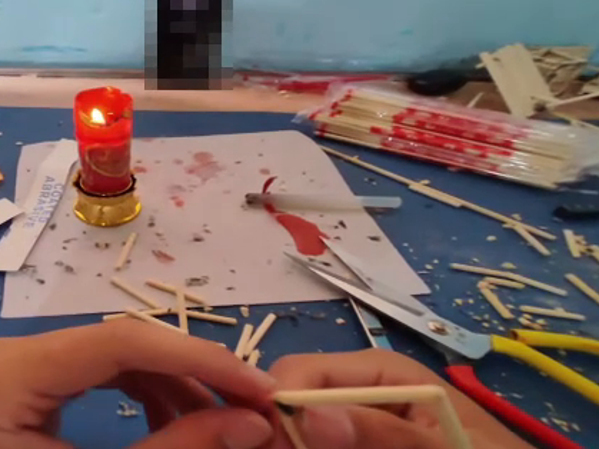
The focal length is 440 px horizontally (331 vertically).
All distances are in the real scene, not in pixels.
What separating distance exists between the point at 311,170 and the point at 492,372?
0.225m

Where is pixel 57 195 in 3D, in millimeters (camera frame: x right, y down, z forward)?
(-184, -30, 315)

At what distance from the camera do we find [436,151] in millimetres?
480

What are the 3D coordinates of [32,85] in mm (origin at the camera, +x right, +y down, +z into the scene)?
(-295, -219, 444)

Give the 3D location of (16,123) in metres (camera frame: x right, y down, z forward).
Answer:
(-0.270, -0.136, 0.377)

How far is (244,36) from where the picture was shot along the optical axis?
523 mm

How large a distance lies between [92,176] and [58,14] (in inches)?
13.79

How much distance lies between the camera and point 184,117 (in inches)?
18.04

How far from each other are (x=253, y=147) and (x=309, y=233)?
13.5 cm

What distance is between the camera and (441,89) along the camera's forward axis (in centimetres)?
62.0

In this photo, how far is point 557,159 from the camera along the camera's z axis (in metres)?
0.489

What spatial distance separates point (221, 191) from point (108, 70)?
12.41 inches

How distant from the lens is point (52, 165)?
1.104ft

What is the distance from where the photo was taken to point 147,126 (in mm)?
431

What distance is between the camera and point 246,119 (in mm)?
475

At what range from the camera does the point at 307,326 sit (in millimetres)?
301

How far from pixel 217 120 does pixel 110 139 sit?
0.759 feet
